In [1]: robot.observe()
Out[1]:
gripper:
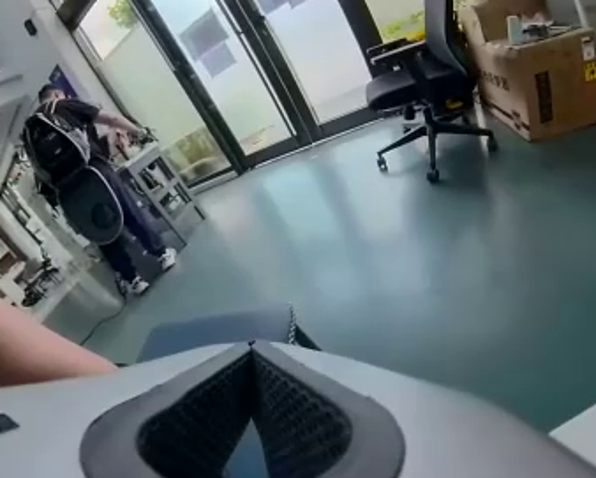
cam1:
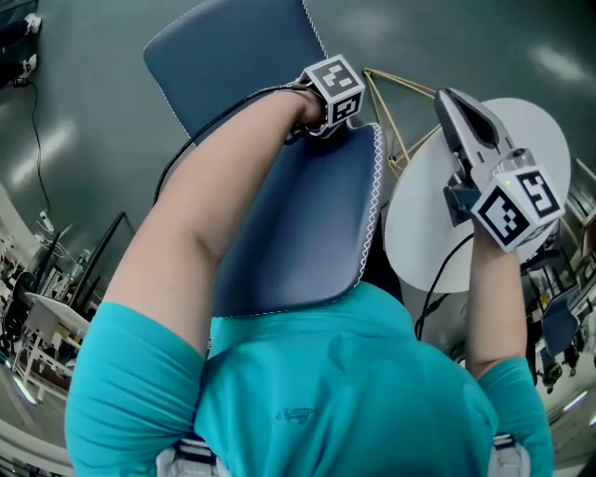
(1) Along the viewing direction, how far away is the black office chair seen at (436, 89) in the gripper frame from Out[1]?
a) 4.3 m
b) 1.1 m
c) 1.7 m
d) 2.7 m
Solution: b
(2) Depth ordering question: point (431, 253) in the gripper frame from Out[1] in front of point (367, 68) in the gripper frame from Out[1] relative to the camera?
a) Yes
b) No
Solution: a
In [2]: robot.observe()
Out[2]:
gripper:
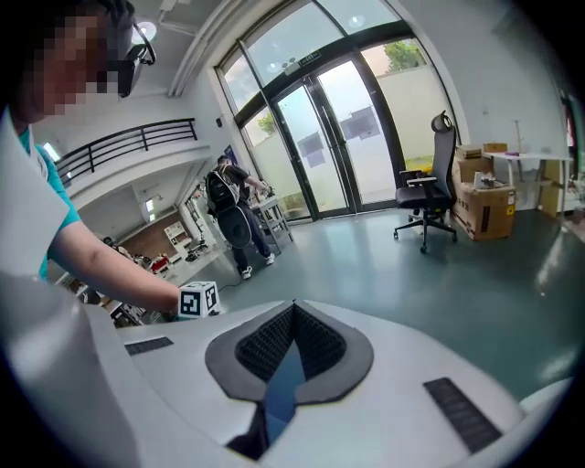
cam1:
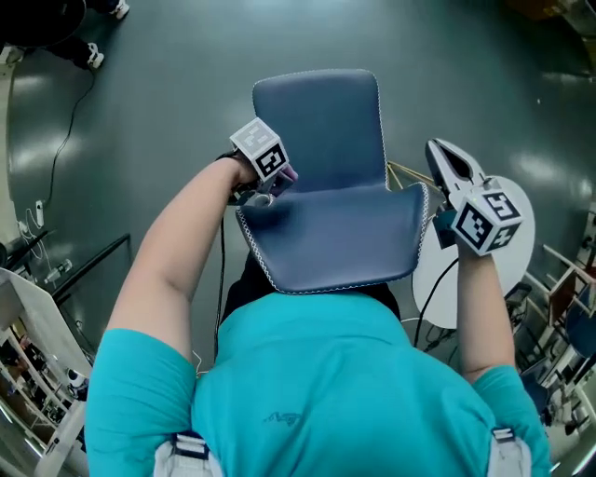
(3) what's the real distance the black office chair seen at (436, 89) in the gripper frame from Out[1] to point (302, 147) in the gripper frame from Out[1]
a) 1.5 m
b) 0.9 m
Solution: a
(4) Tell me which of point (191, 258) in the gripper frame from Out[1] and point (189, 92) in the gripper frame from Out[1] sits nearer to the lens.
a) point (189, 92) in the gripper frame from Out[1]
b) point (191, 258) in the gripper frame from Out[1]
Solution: b
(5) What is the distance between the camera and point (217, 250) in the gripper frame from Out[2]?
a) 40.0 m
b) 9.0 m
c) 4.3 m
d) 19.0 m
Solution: c
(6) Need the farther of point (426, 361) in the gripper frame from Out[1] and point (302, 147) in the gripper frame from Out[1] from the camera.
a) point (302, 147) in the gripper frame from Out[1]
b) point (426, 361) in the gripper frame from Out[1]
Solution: a
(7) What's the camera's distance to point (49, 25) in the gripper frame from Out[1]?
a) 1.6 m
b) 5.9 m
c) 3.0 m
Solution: a
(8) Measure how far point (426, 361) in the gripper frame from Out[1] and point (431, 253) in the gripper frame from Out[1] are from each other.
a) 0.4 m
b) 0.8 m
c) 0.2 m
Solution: a
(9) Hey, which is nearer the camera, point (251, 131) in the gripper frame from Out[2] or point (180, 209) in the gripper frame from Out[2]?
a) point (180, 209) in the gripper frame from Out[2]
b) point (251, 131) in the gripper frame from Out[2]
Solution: b
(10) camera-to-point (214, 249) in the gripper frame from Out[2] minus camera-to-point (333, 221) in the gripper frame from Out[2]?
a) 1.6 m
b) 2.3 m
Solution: b
